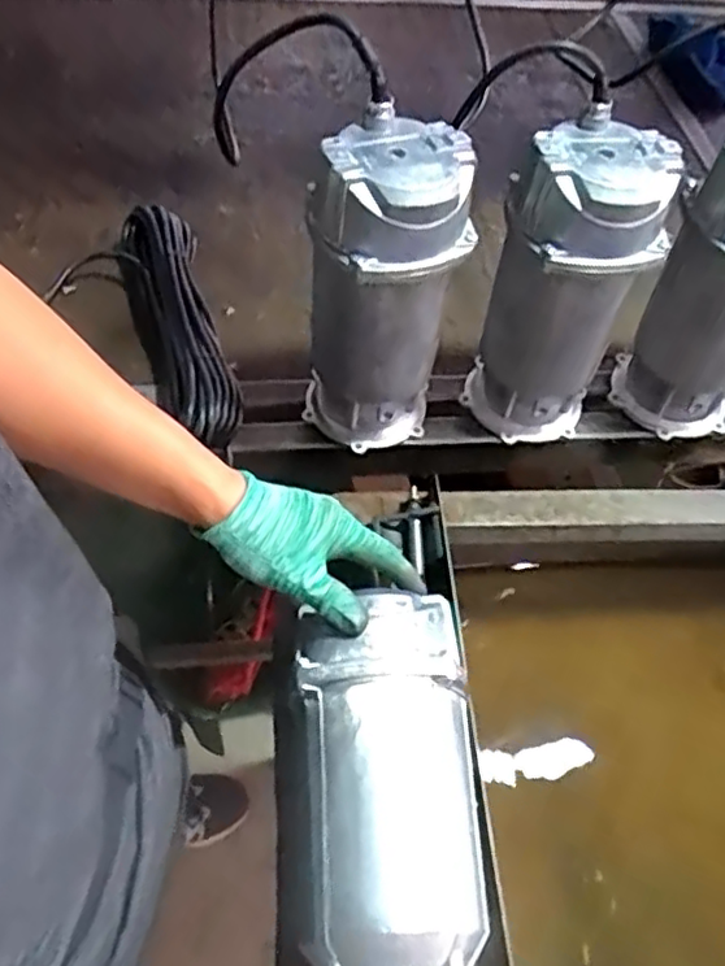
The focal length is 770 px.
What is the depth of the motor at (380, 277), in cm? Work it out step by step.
Edges: (389, 102), (382, 448)
Physical size ≈ 32.0 cm
Size in pixels = √((389 − 382)² + (448 − 102)²) = 346 px
Distance from the camera = focal length × physical size ÷ size in pixels = 770 × 32.0 ÷ 346 = 71.2 cm
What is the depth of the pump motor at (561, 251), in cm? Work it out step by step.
Edges: (610, 102), (535, 441)
Physical size ≈ 33.0 cm
Size in pixels = √((610 − 535)² + (441 − 102)²) = 347 px
Distance from the camera = focal length × physical size ÷ size in pixels = 770 × 33.0 ÷ 347 = 73.2 cm
